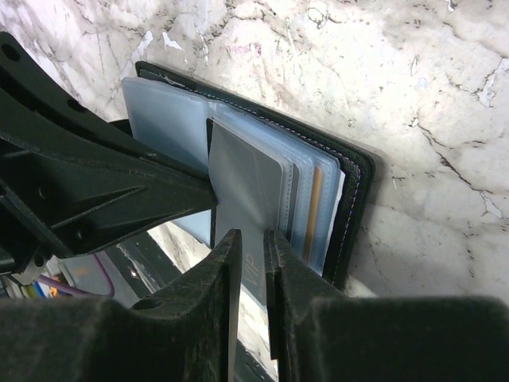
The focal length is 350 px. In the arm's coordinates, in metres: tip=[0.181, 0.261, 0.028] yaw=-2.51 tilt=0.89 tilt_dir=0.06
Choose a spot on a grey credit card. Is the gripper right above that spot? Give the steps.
Grey credit card: at (246, 173)
Going straight down, the gripper lands at: (286, 219)
Error right in the picture ≈ -0.012 m
Error up in the picture ≈ 0.025 m
Picture right, in the arm's axes = (cos(yaw), sin(yaw)) = (cos(-2.51), sin(-2.51)) = (-0.807, -0.590)
Picture up, in the arm's axes = (-sin(yaw), cos(yaw)) = (0.590, -0.807)
Move = error right × picture right + error up × picture up = -0.012 × (-0.807, -0.590) + 0.025 × (0.590, -0.807) = (0.024, -0.013) m
Goal = tip + move = (0.181, 0.261) + (0.024, -0.013) = (0.205, 0.248) m
Length of the move = √(0.024² + (-0.013)²) = 0.027 m
Lined up (within 0.02 m)? 0.027 ≥ 0.02, so no
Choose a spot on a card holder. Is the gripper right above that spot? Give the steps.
Card holder: at (358, 166)
Going straight down, the gripper lands at: (286, 219)
Error right in the picture ≈ 0.039 m
Error up in the picture ≈ 0.040 m
Picture right, in the arm's axes = (cos(yaw), sin(yaw)) = (cos(-2.51), sin(-2.51)) = (-0.807, -0.590)
Picture up, in the arm's axes = (-sin(yaw), cos(yaw)) = (0.590, -0.807)
Move = error right × picture right + error up × picture up = 0.039 × (-0.807, -0.590) + 0.040 × (0.590, -0.807) = (-0.008, -0.055) m
Goal = tip + move = (0.181, 0.261) + (-0.008, -0.055) = (0.173, 0.206) m
Length of the move = √((-0.008)² + (-0.055)²) = 0.056 m
Lined up (within 0.02 m)? 0.056 ≥ 0.02, so no
